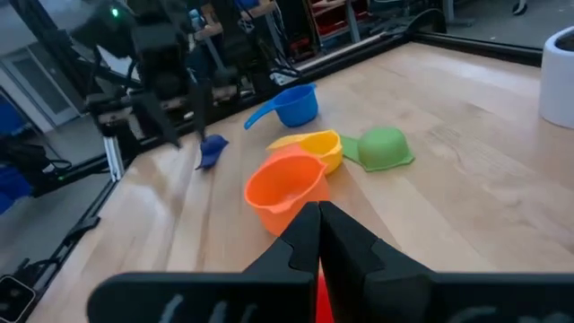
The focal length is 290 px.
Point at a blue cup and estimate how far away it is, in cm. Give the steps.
Position in the image: (293, 103)
Edge pixels: (254, 112), (317, 103)
Size in pixels = √((317 - 254)² + (112 - 103)²) = 64 px
Physical size ≈ 11.0 cm
Distance from the camera = focal length · physical size / size in pixels = 290 · 11.0 / 64 = 49.8 cm
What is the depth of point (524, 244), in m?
0.208
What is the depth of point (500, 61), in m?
0.448
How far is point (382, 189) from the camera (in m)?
0.306
